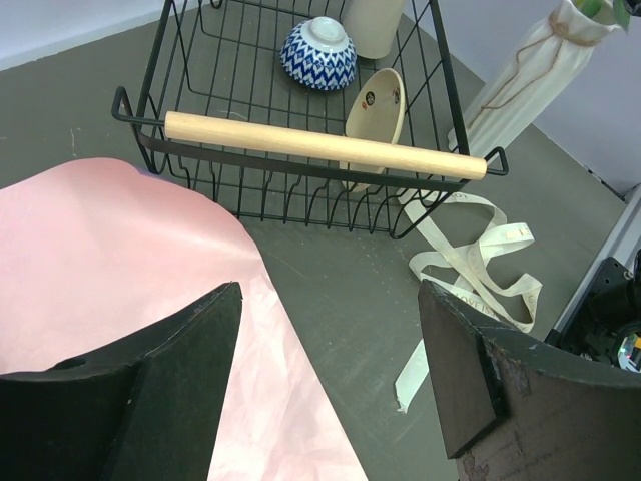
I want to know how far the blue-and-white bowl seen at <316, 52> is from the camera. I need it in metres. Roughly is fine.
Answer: 0.53 metres
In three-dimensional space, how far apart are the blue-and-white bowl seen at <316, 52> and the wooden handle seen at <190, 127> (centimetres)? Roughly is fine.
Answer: 33 centimetres
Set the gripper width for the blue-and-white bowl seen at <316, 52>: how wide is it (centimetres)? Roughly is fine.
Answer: 10 centimetres
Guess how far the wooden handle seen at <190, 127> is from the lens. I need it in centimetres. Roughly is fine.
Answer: 27 centimetres
